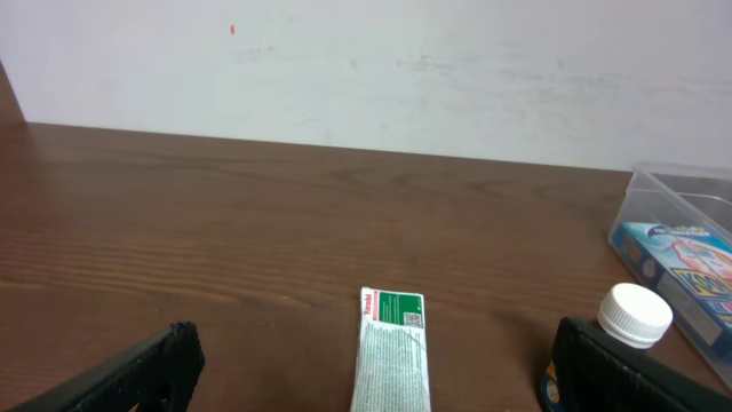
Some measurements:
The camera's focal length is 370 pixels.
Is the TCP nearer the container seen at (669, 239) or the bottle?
The bottle.
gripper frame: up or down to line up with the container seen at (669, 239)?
Down.
